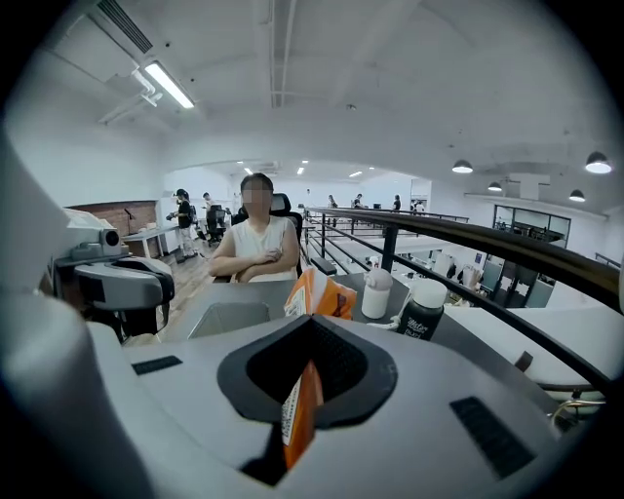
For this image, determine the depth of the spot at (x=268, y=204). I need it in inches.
31.9 inches
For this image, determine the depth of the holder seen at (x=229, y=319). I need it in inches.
11.4 inches
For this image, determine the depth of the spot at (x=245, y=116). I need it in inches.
94.4 inches
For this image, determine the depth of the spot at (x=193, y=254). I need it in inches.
115.7 inches
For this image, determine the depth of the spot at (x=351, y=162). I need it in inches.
123.4 inches
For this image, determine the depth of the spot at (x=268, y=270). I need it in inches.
29.7 inches
